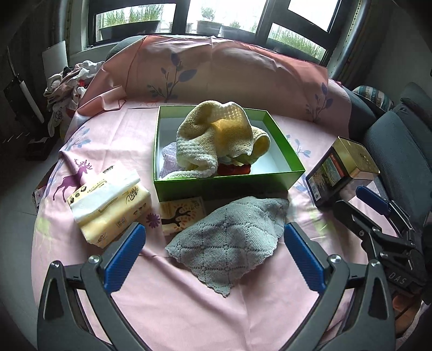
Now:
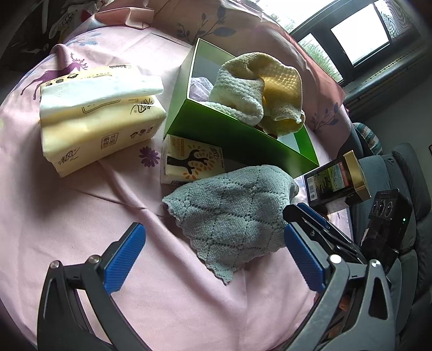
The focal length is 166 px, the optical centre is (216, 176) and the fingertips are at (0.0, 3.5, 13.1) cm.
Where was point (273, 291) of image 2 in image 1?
[278, 297]
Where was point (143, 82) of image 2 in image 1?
[126, 179]
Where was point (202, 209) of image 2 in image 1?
[190, 248]
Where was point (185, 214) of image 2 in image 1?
[180, 254]
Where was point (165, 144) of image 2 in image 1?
[159, 209]
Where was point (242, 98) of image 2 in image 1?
[195, 159]
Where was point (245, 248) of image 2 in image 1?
[231, 269]
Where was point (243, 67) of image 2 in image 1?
[191, 127]
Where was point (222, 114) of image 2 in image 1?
[183, 180]
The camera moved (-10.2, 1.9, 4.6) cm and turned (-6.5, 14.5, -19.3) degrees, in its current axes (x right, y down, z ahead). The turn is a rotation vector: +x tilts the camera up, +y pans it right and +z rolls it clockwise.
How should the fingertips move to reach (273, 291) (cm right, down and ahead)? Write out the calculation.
Same point in image 1: (278, 297)
Lens distortion: too large to triangulate
Depth by eye ≈ 18.6 cm
Right of the camera ≈ 8.1 cm
Down from the camera ≈ 16.5 cm
Offset = (right, down, depth) − fingertips = (8.1, 16.5, 18.6) − (0.0, 3.5, 13.1) = (8.1, 13.0, 5.5) cm
Between the fingers? no
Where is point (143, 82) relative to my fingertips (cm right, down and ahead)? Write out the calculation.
Same point in image 1: (126, 179)
Lens distortion: noticeable, but triangulation still works here
Without the rotation = (126, 179) rotated by (6.5, -14.5, 19.3) degrees = (69, 114)
Shift in x = 69 − 143 = -74 px
Pixels from centre = 69 − 216 = -147 px
Depth = (focal length × move right − pixels from centre × move ahead) / shift = (166 × (-10.2) − (-147) × 4.6) / (-74) = (-1693.2 − (-676.2)) / (-74) = -1017 / (-74) = 13.7 cm
Right of the camera ≈ -7.5 cm
Down from the camera ≈ -9.6 cm
Offset = (right, down, depth) − fingertips = (-7.5, -9.6, 13.7) − (0.0, 3.5, 13.1) = (-7.5, -13.1, 0.6) cm
Between the fingers? no
